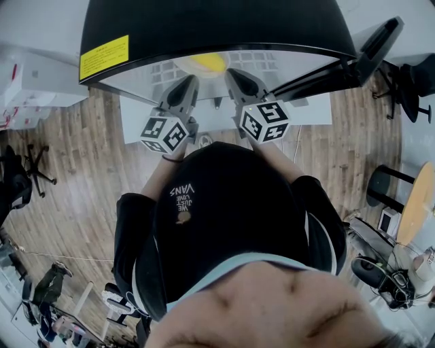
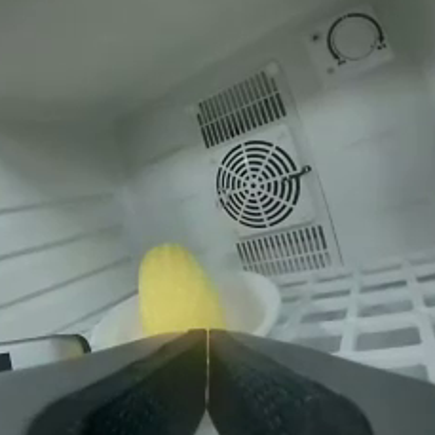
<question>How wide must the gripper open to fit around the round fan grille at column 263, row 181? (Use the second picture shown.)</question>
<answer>It measures about 0.081 m.</answer>
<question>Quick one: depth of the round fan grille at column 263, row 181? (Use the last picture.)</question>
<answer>0.257 m.</answer>
